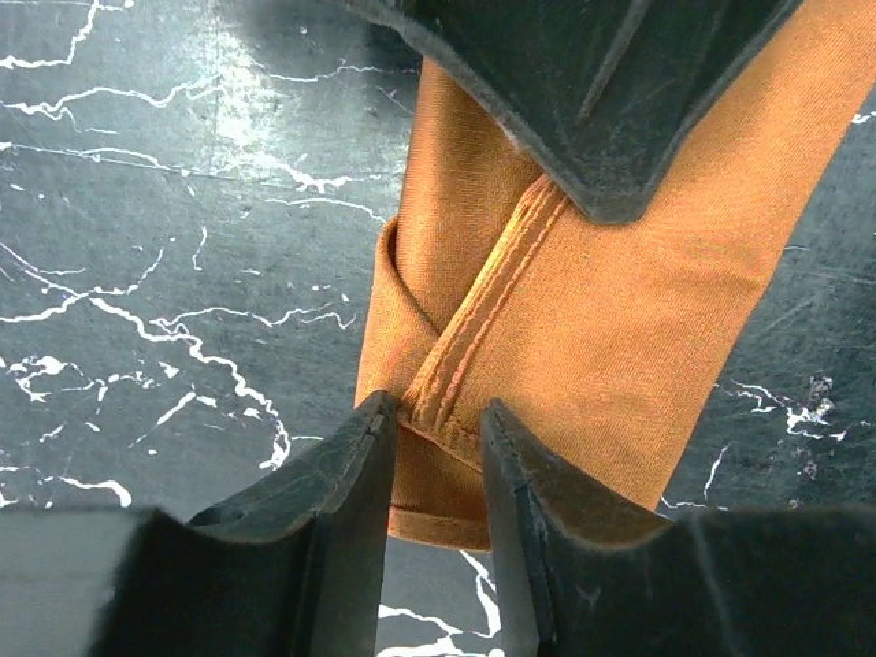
the cloth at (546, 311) left or right of hand = right
fingertip plane to the cloth = 2.0 cm
